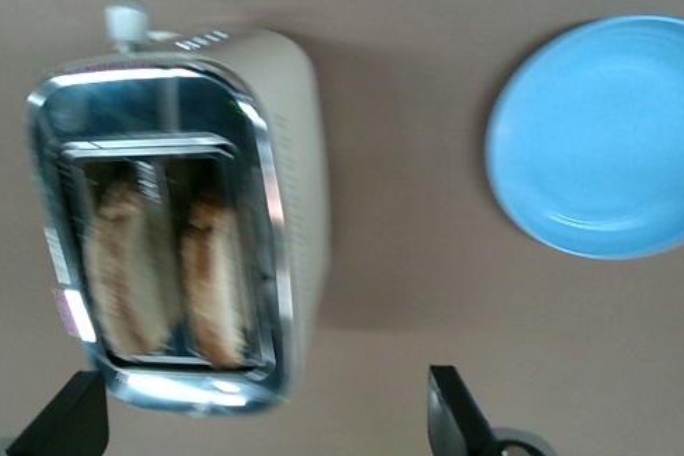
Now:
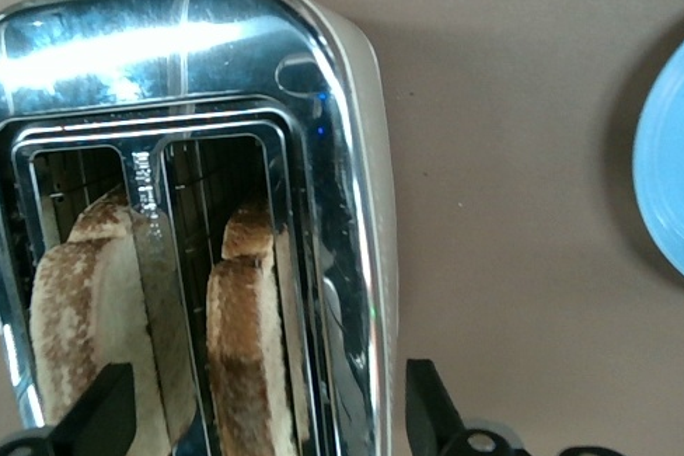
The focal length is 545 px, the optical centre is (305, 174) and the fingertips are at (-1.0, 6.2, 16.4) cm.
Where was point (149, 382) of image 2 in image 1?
[156, 296]
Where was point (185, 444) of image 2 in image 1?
[178, 333]
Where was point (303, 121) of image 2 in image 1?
[242, 149]
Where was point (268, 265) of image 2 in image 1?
[223, 232]
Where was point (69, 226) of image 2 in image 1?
[102, 204]
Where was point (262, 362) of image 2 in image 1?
[215, 284]
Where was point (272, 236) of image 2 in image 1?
[225, 214]
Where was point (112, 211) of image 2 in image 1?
[131, 198]
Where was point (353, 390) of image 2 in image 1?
[276, 302]
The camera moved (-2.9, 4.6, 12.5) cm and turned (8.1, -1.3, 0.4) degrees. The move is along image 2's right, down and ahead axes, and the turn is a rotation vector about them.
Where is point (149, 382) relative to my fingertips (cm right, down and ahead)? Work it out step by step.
Same point in image 1: (156, 296)
Lens distortion: small, but there's too little parallax to triangulate reliably
Estimated depth ≈ 19.4 cm
Right of the camera = (x - centre x) * depth / focal length = (149 - 305) * 19.4 / 545 = -5.6 cm
Down from the camera = (y - centre y) * depth / focal length = (382 - 174) * 19.4 / 545 = 7.4 cm
From the fingertips = (right, down, depth) - fingertips = (-5.6, 7.4, 19.4) - (-1.0, 6.2, 16.4) = (-4.6, 1.2, 3.0) cm
If I closed now, would that point be between the fingertips? no
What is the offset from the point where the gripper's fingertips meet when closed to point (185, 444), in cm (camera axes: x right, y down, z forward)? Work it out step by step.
Same point in image 1: (178, 333)
Lens distortion: small, but there's too little parallax to triangulate reliably
Estimated depth ≈ 21.6 cm
Right of the camera = (x - centre x) * depth / focal length = (185 - 305) * 21.6 / 545 = -4.8 cm
Down from the camera = (y - centre y) * depth / focal length = (444 - 174) * 21.6 / 545 = 10.7 cm
From the fingertips = (right, down, depth) - fingertips = (-4.8, 10.7, 21.6) - (-1.0, 6.2, 16.4) = (-3.8, 4.5, 5.2) cm
If I closed now, would that point be between the fingertips? no
